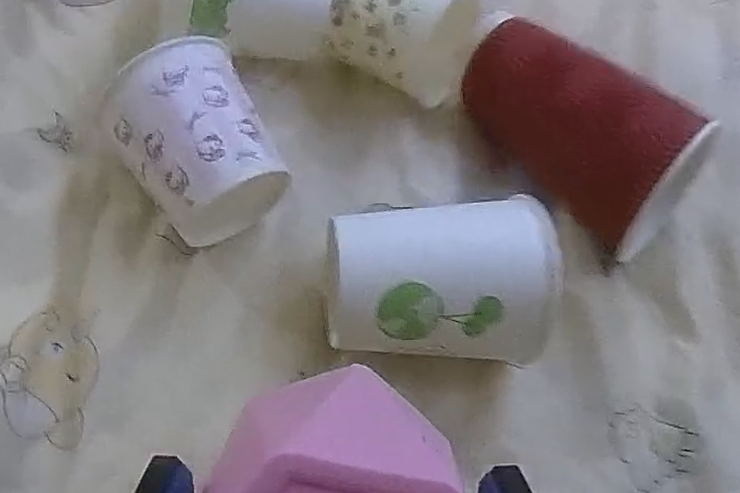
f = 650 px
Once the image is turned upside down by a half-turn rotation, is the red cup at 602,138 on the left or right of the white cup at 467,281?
left
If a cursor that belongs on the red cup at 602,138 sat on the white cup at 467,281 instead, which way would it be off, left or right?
left
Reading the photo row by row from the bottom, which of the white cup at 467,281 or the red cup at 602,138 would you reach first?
the white cup
